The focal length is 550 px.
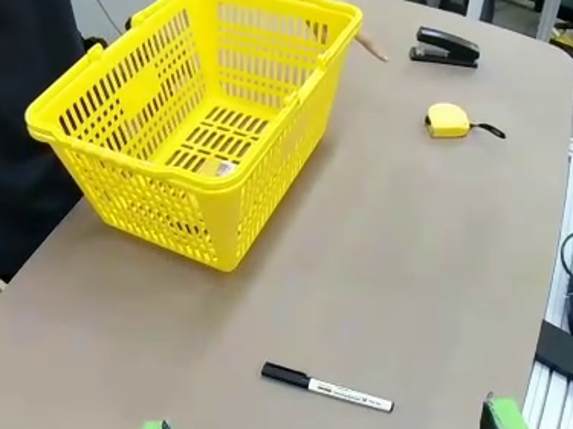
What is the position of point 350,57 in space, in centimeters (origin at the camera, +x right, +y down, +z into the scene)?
(10.9, -27.0, 92.1)

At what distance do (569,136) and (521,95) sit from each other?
113mm

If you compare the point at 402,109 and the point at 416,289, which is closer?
the point at 416,289

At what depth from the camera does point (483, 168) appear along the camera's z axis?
0.747 meters

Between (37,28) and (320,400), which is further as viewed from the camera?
(37,28)

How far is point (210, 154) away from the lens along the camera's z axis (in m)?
0.752

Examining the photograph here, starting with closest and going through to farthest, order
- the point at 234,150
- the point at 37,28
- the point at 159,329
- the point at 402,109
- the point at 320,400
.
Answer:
the point at 320,400 → the point at 159,329 → the point at 37,28 → the point at 234,150 → the point at 402,109

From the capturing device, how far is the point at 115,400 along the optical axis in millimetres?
529

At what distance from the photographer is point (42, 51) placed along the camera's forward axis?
65.4 cm

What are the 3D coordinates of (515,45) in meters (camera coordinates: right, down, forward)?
(0.438, -0.332, 0.973)

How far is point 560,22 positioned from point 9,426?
9.824ft

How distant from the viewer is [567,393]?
67.1cm

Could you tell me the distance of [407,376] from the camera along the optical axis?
1.800 ft

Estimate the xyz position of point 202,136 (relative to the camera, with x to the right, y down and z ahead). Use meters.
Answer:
(-0.119, -0.111, 0.777)

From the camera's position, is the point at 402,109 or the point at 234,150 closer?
the point at 234,150

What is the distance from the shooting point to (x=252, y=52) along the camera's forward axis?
29.83 inches

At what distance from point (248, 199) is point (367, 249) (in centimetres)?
18.1

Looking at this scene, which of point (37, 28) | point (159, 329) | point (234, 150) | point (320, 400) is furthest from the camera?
point (234, 150)

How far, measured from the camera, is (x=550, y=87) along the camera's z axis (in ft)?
2.907

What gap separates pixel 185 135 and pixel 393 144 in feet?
0.969

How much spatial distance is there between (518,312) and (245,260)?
0.326 meters

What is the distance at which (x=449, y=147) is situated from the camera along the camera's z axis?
773 millimetres

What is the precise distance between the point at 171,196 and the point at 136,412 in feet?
0.726
